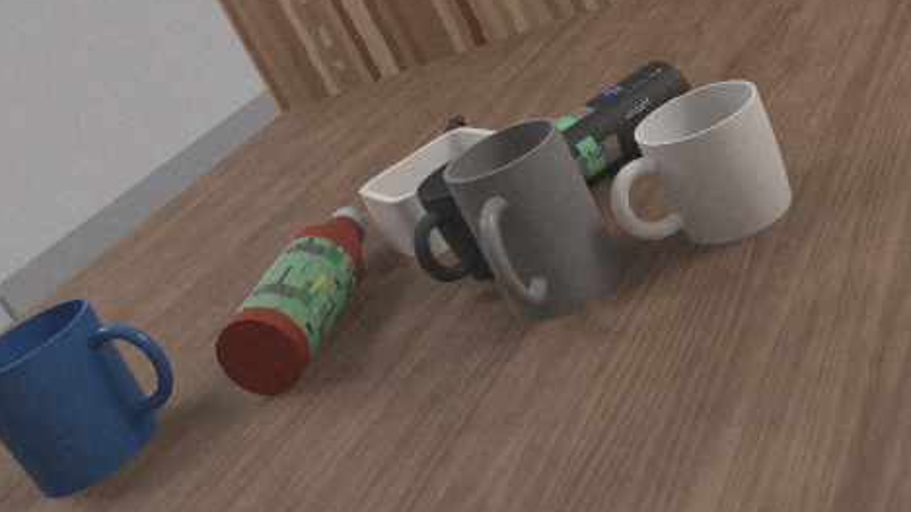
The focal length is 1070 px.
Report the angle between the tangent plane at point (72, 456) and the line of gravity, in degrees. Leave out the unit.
3
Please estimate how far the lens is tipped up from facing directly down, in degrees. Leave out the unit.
69
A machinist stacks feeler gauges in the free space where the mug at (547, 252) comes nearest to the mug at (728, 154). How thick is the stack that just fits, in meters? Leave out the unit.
0.014
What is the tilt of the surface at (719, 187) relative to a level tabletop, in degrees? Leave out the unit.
87
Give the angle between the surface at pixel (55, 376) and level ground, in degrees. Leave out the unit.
88
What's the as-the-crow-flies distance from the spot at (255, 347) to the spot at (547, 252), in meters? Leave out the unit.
0.207
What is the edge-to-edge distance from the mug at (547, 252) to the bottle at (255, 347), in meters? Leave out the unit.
0.134
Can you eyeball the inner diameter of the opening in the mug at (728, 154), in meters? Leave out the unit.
0.068
